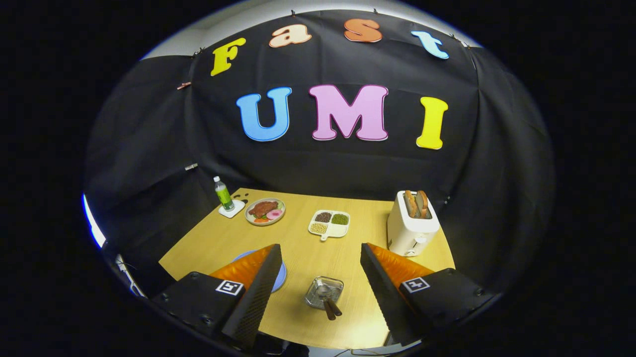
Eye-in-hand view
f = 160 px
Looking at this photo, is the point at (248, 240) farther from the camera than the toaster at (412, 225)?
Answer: yes
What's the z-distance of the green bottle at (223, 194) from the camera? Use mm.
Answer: Looks like 731 millimeters.
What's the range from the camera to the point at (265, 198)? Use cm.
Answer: 91.3 centimeters, roughly.
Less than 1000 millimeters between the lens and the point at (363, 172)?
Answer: yes
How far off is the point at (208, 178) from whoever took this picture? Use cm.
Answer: Roughly 102.2 centimeters.
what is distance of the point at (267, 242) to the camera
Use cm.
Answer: 57.6 centimeters from the camera.
